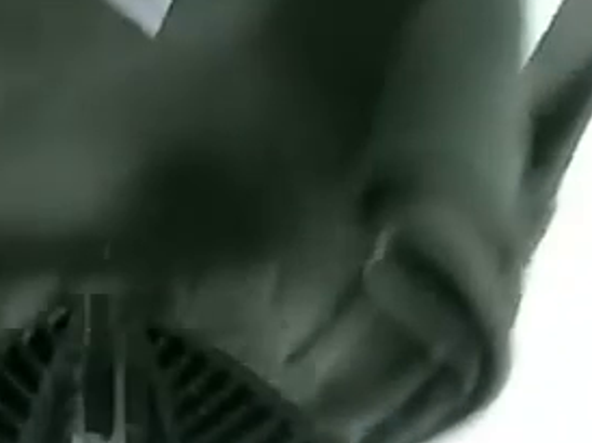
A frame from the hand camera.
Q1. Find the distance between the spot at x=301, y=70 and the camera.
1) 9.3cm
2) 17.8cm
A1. 2) 17.8cm

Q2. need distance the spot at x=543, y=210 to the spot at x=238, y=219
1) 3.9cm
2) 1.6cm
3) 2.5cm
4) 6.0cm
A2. 4) 6.0cm

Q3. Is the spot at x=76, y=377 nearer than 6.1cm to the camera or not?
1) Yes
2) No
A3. 2) No

